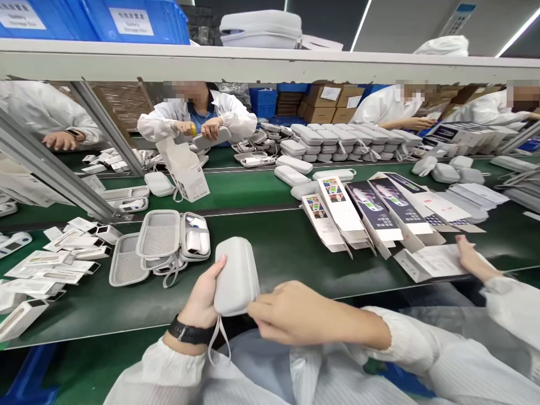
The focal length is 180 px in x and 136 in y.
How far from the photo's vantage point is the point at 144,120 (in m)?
0.732

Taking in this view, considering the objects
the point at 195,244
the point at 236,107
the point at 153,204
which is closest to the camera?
the point at 195,244

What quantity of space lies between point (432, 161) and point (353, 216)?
0.809 m

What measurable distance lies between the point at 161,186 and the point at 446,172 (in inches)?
49.98

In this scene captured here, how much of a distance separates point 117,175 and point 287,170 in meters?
0.769

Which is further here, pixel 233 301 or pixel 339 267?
pixel 339 267

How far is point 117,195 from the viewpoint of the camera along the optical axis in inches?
24.10

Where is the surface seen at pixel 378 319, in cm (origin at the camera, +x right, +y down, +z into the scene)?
(15.8, 22.7, 27.1)

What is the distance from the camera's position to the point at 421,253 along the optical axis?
0.498 meters

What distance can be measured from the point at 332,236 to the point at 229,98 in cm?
97.1

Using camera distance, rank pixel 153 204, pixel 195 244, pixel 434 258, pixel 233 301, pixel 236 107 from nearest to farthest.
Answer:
pixel 233 301 < pixel 195 244 < pixel 434 258 < pixel 153 204 < pixel 236 107

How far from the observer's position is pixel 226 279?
1.005 ft

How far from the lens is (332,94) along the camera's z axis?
2.673 metres

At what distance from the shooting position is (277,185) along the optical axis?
787mm

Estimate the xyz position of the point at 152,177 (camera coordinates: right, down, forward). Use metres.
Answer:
(-0.470, -0.133, 0.666)

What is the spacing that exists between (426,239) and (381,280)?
0.206 meters

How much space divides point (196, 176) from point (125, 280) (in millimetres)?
415

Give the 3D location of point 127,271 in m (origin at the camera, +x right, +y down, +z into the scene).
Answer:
(-0.339, 0.218, 0.392)

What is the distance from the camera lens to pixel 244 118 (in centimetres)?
82.0

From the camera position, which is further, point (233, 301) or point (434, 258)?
point (434, 258)

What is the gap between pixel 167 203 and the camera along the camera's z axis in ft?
2.125

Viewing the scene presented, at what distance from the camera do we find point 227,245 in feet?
1.198
